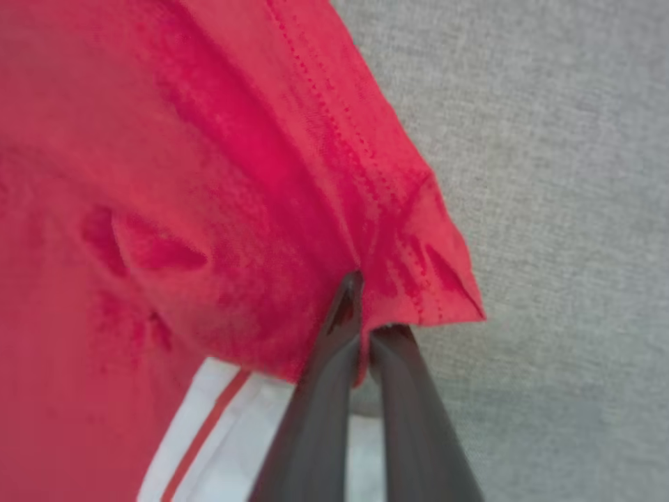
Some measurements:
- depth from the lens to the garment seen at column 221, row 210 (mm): 106
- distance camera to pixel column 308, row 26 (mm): 95
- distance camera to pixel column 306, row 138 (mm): 98
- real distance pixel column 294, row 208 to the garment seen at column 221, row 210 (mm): 23
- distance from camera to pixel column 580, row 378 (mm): 105
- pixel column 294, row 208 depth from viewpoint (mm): 104
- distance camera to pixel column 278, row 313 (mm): 108
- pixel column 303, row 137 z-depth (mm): 98
